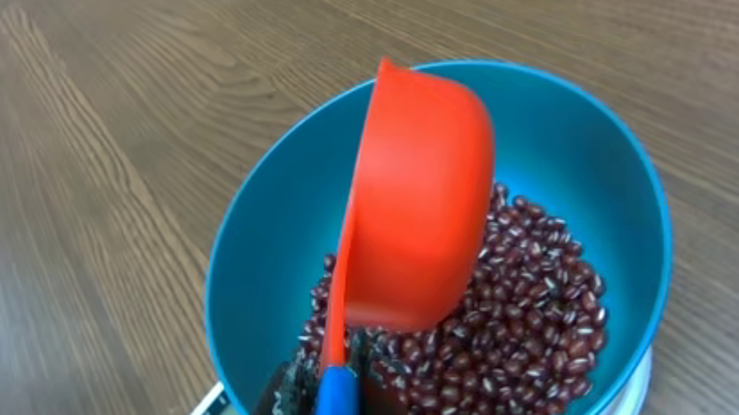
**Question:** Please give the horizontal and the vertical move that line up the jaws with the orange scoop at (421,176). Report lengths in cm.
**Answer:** Right by 1.4cm, then up by 2.5cm.

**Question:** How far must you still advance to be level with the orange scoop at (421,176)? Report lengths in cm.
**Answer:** Approximately 3.2cm.

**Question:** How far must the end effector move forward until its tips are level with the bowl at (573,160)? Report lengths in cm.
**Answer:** Approximately 14.7cm.

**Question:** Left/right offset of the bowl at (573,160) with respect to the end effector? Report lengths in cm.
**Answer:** Right by 9.1cm.

